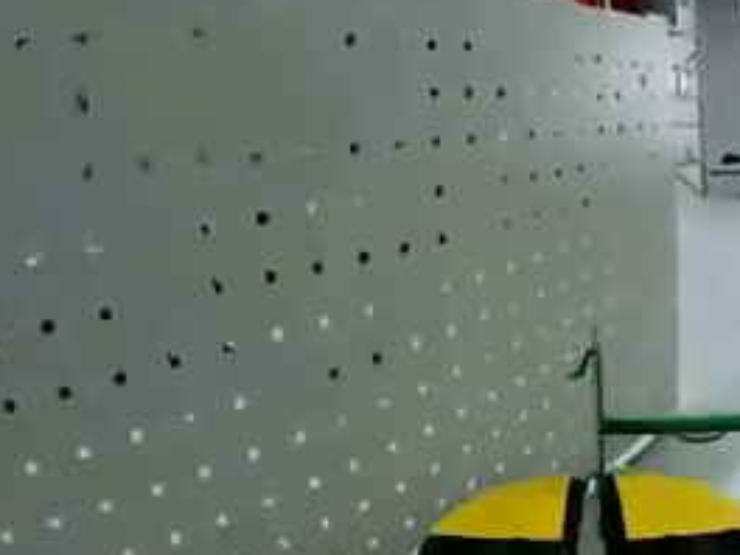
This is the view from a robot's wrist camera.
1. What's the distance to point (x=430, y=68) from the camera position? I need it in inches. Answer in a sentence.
I'd say 11.7 inches.
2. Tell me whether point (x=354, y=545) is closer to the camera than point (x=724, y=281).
Yes.
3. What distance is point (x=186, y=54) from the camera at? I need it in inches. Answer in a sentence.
Point (x=186, y=54) sits about 8.9 inches away.
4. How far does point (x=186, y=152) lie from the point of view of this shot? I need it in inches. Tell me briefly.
Roughly 9.2 inches from the viewpoint.
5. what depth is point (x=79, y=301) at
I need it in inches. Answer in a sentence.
The depth is 8.6 inches.
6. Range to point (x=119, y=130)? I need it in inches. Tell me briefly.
Depth: 8.5 inches.
